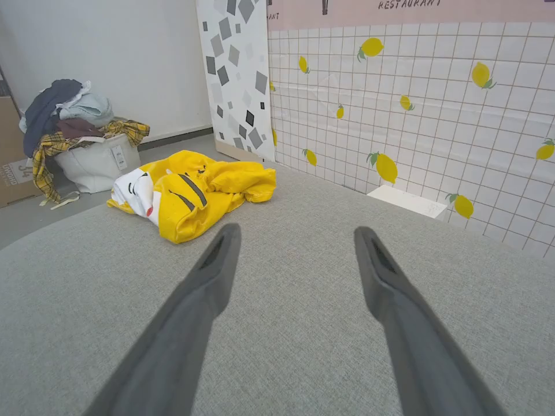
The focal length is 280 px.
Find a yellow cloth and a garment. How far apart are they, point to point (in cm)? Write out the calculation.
Yellow cloth: pixel (54, 143), depth ≈ 113.5 cm
Garment: pixel (64, 88), depth ≈ 119.2 cm
Difference across the image ≈ 25.1 cm
Depth difference = 119.2 − 113.5 = 5.7 cm
Total distance = √(difference across the image² + depth difference²) = √(25.1² + 5.7²) = 25.7 cm
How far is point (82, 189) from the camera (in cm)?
133.5
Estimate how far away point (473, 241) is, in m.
0.335
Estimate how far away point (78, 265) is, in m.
0.328
